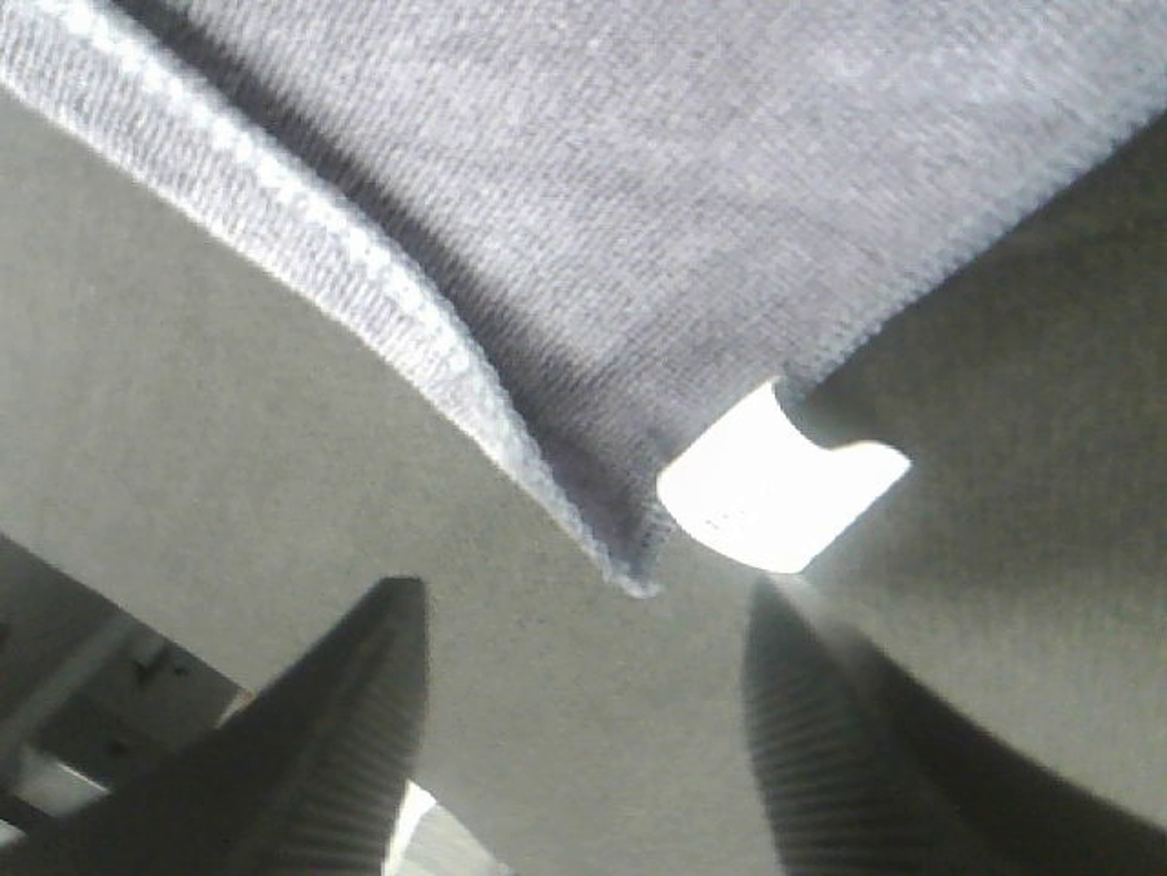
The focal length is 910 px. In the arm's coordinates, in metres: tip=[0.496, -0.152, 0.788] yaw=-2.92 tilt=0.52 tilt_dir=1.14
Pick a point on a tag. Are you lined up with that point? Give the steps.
Tag: at (755, 491)
Where the gripper would land: (647, 475)
Error right in the image: about 0.017 m
Error up in the image: about 0.004 m
Image right, in the arm's axes = (cos(yaw), sin(yaw)) = (cos(-2.92), sin(-2.92)) = (-0.976, -0.220)
Image up, in the arm's axes = (-sin(yaw), cos(yaw)) = (0.220, -0.976)
Move = error right * image right + error up * image up = 0.017 * (-0.976, -0.220) + 0.004 * (0.220, -0.976) = (-0.016, -0.008) m
Target = tip + move = (0.496, -0.152) + (-0.016, -0.008) = (0.480, -0.160) m
Distance to move = sqrt((-0.016)^2 + (-0.008)^2) = 0.018 m
Lined up (within 0.02 m)? 0.018 < 0.02, so yes
